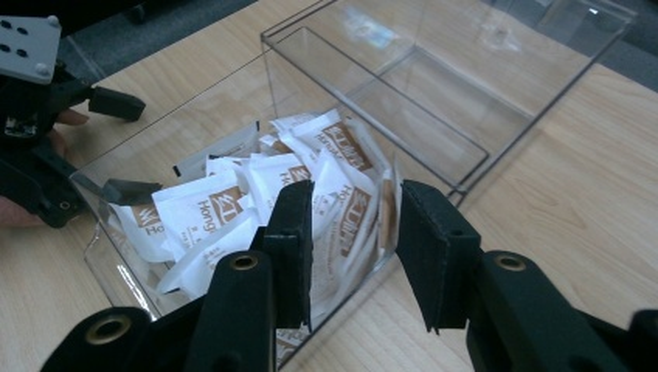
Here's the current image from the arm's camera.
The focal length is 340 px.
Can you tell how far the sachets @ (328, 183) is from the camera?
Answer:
Approx. 21cm.
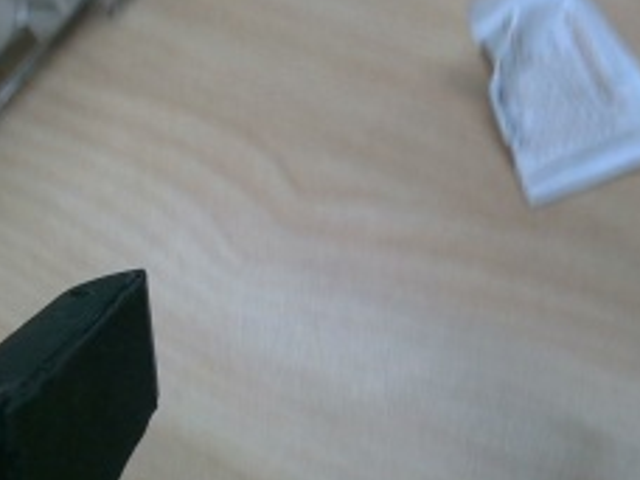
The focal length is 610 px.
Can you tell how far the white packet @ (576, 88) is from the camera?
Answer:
Approx. 17cm.
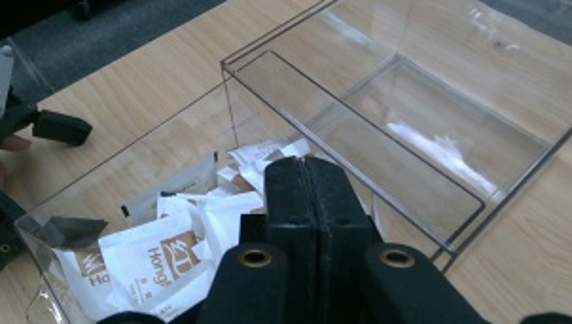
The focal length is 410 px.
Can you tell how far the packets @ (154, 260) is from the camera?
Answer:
Approx. 21cm.
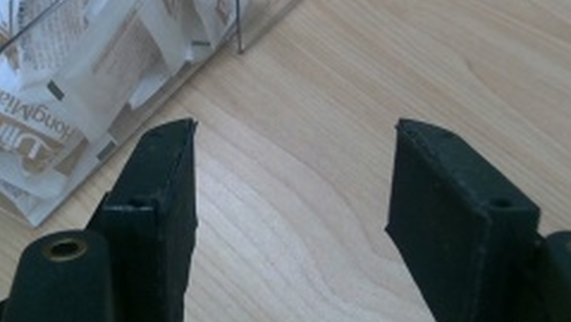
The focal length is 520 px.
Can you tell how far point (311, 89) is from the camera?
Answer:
Approx. 26cm.
